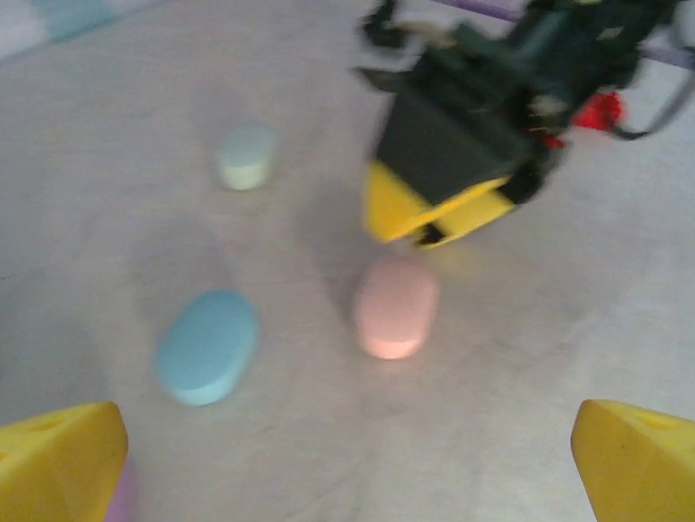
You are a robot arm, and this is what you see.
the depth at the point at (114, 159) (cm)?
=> about 34.6 centimetres
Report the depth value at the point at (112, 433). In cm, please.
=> about 9.1 centimetres
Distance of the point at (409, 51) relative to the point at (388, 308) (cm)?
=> about 14.1 centimetres
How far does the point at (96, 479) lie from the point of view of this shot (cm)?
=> about 8.5 centimetres
